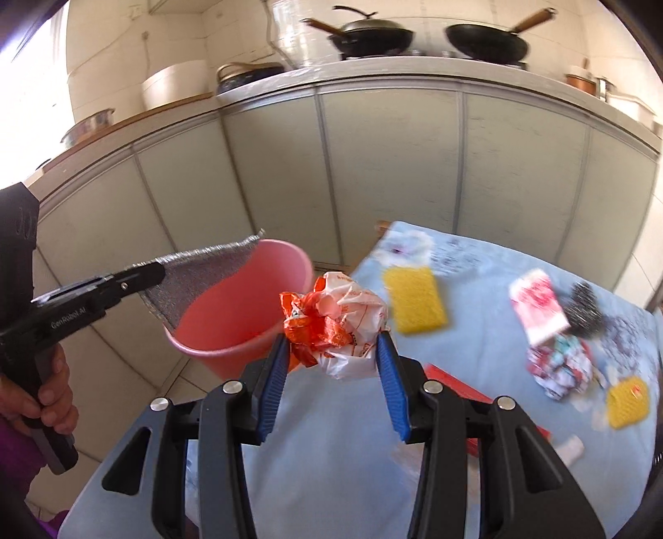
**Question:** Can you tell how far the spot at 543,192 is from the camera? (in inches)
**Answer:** 20.3

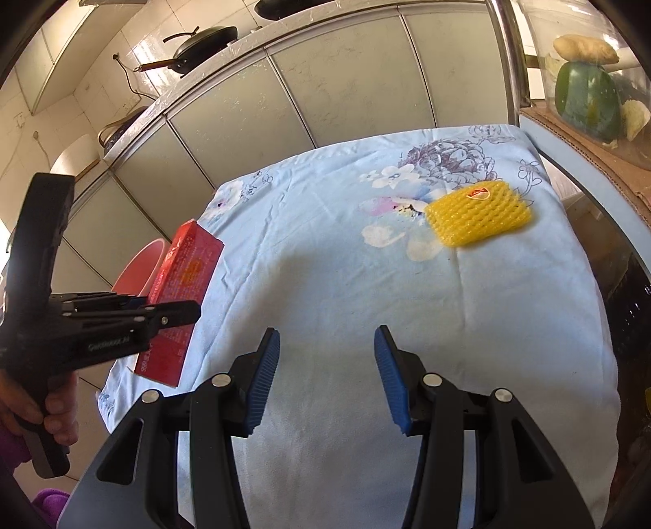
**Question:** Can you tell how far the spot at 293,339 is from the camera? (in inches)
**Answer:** 6.9

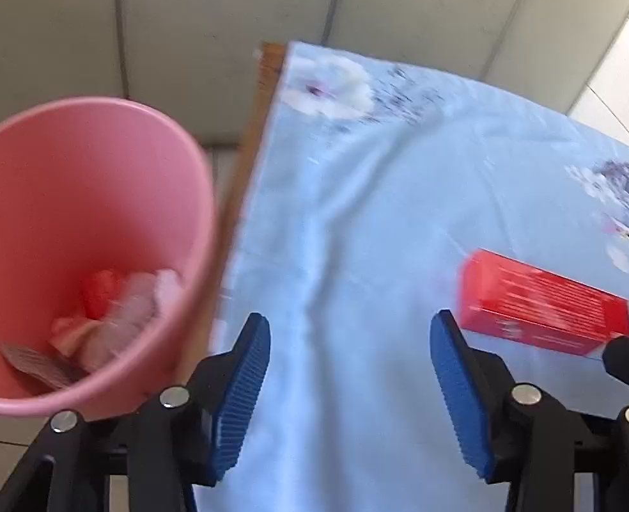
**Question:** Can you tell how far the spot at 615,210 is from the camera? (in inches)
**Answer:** 12.1

